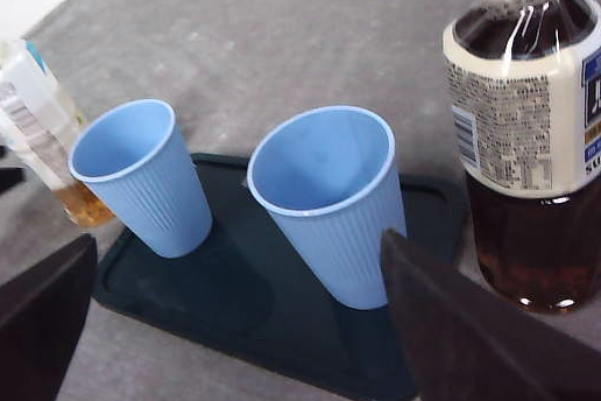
Of the statements the dark bottle @ [522, 51] is nearer or the blue cup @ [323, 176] is nearer, regarding closeness to the lens, which one holds?
=> The dark bottle is nearer.
If every pixel's y is replaced by the image height minus y, which side of the dark bottle @ [522, 51] does the blue cup land on, right or left?
=> Left.
If the dark bottle @ [522, 51] and the blue cup were swept leftward together in the camera's view, which of the dark bottle @ [522, 51] or the blue cup would be at the back, liable to be bumped from behind?
=> The dark bottle.
If someone said the blue cup is nearer the camera than the dark bottle @ [522, 51], would they be right or wrong?
=> Wrong.
